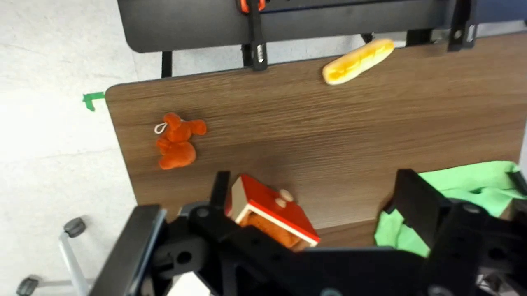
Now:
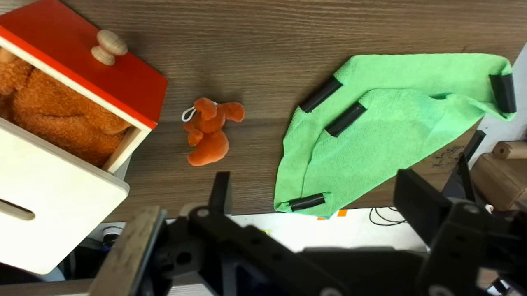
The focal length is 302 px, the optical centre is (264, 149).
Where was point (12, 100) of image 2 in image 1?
hidden
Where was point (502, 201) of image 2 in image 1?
out of view
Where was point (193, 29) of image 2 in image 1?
[316, 177]
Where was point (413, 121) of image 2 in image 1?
hidden
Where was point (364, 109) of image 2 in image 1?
hidden
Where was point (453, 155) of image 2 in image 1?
hidden
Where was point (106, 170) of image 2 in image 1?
hidden
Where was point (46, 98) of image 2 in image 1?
hidden
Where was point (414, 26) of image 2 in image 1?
[447, 153]
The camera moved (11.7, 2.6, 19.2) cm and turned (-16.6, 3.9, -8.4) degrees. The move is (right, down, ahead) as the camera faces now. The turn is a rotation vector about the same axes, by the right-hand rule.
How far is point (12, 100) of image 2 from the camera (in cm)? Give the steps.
Match in image 1: hidden, so can't triangulate
Depth ≈ 23.1 cm
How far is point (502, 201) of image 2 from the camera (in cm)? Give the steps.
Match in image 1: out of view, so can't triangulate
Depth ≈ 119.6 cm
